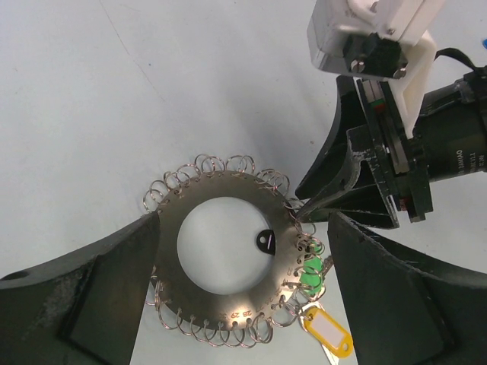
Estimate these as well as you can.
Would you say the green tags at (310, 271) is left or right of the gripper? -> right
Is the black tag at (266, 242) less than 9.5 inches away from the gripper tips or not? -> yes
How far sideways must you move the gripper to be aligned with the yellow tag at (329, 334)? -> 7.4 centimeters right
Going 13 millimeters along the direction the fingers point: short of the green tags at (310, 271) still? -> yes
